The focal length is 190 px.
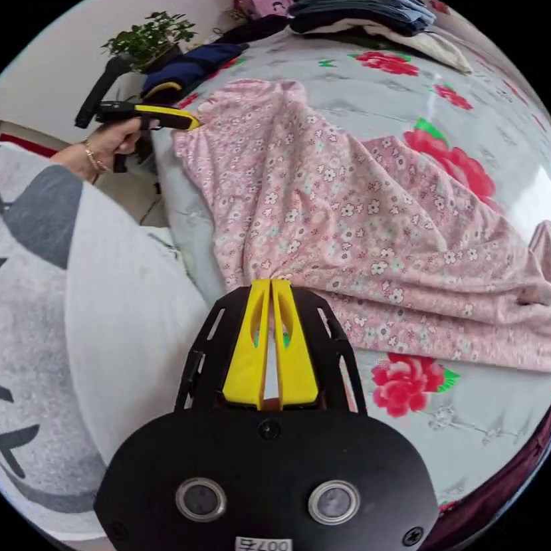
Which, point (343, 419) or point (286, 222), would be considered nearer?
point (343, 419)

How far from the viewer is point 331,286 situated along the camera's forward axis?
0.145 metres

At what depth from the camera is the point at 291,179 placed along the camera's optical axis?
17.2 cm

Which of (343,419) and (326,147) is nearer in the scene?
(343,419)

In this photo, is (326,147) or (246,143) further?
(246,143)

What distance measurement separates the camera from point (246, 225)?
0.180 metres

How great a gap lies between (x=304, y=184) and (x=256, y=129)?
0.124 metres

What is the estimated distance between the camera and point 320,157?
16.3 centimetres

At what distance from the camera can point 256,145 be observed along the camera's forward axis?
20.0 cm

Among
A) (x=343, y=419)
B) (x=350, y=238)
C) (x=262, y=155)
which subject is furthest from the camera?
(x=262, y=155)

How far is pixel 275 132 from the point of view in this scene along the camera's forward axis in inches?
7.31

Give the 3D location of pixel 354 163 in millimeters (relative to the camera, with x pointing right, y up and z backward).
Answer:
(79, 110, -157)

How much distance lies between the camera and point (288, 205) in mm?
167

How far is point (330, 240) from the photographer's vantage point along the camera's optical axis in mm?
156

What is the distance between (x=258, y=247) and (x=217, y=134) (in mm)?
209

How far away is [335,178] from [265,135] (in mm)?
113

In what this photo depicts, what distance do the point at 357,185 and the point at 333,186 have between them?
0.023 metres

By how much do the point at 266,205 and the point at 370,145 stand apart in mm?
128

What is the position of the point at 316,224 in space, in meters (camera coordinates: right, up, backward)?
(0.036, 0.045, -0.161)

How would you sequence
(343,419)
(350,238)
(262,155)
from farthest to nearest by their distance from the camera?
1. (262,155)
2. (350,238)
3. (343,419)

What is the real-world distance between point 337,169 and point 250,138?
0.412 ft

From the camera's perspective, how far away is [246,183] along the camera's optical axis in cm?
19.3

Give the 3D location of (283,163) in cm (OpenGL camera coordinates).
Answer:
(1.0, 11.8, -17.9)
